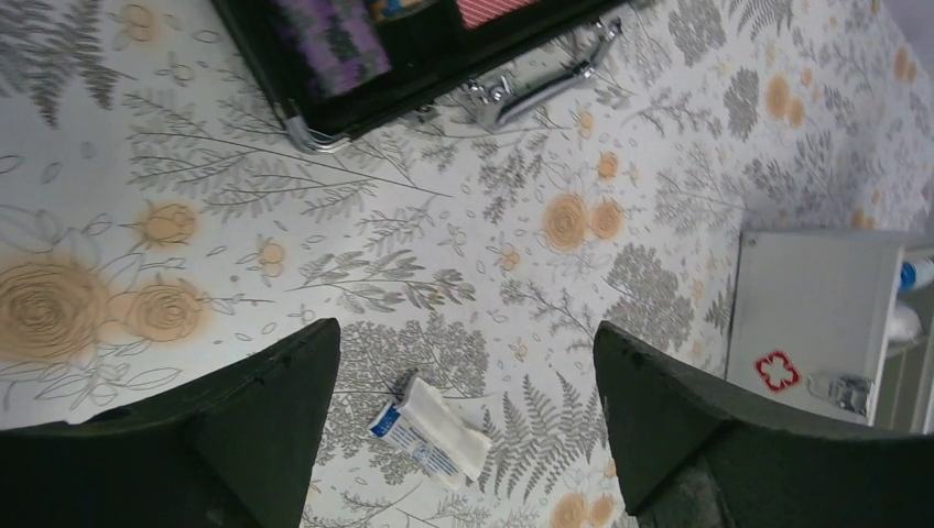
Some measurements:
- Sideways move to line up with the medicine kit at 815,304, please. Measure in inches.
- Right 11.7 inches
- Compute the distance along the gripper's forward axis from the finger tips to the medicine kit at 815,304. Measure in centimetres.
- 15.4 centimetres
